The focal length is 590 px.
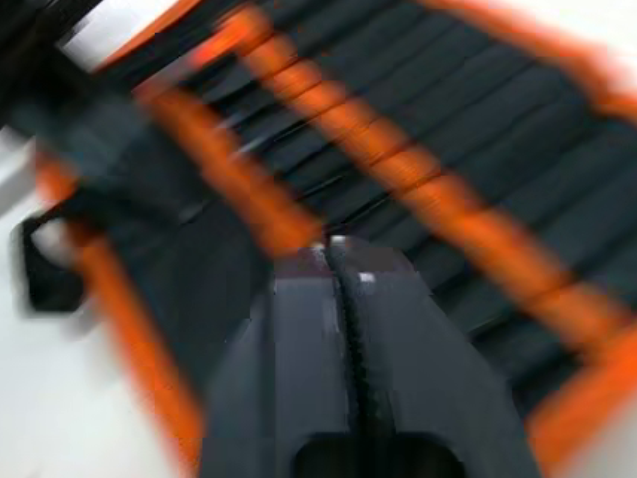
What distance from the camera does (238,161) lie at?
18.0 centimetres

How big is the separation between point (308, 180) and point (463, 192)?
44 millimetres

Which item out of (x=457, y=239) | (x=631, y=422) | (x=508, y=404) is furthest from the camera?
(x=457, y=239)

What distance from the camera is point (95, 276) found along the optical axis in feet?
0.551

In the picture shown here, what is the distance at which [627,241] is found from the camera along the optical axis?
0.139 meters

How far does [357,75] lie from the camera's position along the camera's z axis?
0.625ft

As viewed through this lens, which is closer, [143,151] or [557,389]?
[557,389]

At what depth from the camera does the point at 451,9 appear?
0.198 meters

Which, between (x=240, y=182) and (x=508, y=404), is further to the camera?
(x=240, y=182)

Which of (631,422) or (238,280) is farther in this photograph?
(238,280)

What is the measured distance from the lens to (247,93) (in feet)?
0.644

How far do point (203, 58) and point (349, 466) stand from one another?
0.579 ft

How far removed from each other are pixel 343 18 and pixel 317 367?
0.555 ft

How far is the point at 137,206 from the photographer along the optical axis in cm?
17.1

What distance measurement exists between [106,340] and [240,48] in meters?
0.112

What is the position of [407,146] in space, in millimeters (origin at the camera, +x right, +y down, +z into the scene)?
(25, -27, 170)

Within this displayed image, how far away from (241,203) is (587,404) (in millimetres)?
100

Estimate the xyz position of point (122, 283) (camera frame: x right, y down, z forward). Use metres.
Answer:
(-0.057, 0.013, 0.166)

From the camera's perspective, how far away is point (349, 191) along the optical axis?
0.544 feet

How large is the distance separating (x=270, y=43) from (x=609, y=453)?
0.526ft

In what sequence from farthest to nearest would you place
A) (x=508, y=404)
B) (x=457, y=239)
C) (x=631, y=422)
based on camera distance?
(x=457, y=239), (x=631, y=422), (x=508, y=404)

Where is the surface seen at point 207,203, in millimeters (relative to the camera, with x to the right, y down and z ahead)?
(-33, -11, 171)

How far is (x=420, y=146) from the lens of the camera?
16.9 centimetres
